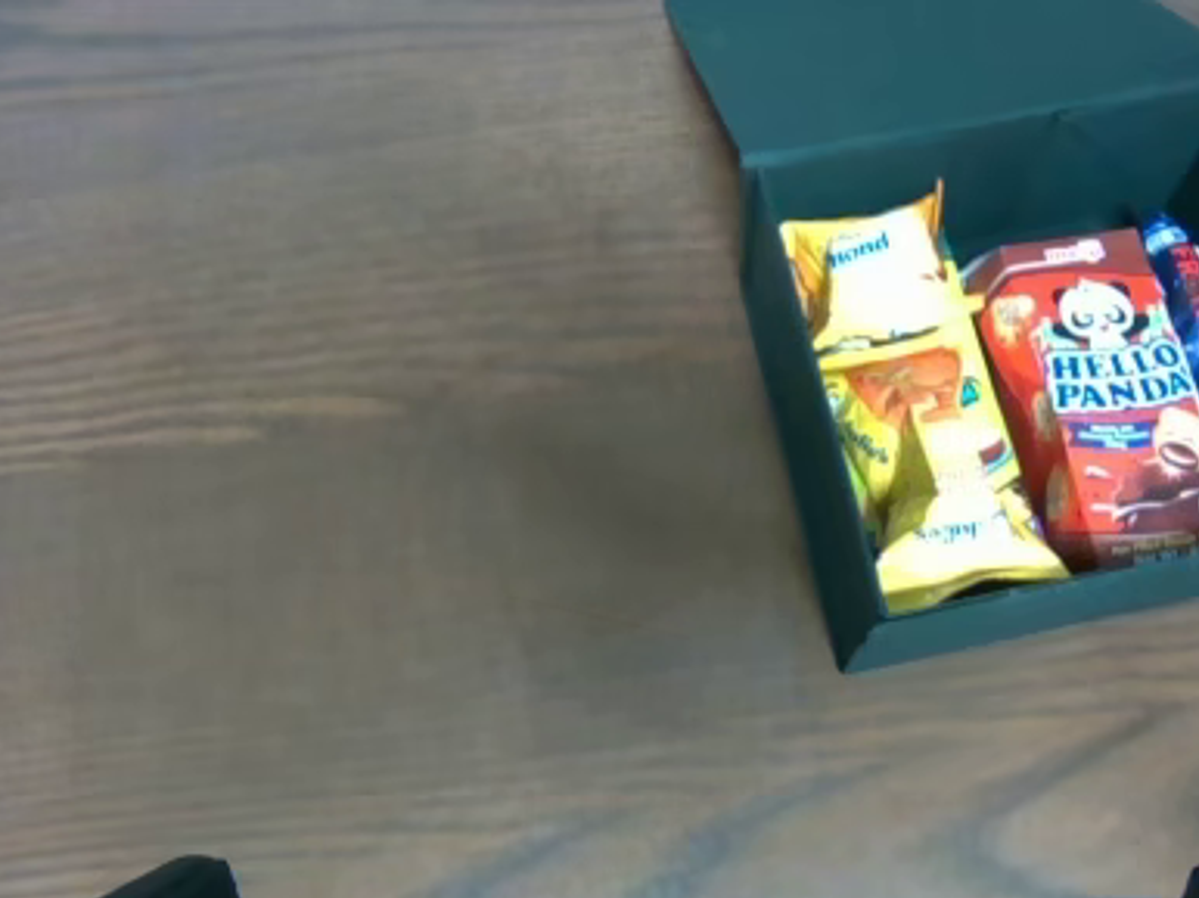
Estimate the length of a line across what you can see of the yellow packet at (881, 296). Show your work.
Real size ≈ 4.7 cm
Endpoints: (863, 219), (892, 340)
Apparent size = √((892 - 863)² + (340 - 219)²) = 124 px
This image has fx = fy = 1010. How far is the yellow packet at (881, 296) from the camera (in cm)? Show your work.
Depth = focal length × real size / apparent size = 1010 × 4.7 / 124 = 38.3 cm
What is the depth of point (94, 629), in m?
0.405
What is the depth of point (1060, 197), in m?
0.422
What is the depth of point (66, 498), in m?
0.422
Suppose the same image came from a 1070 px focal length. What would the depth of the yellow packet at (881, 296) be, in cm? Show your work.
Depth = focal length × real size / apparent size = 1070 × 4.7 / 124 = 40.6 cm
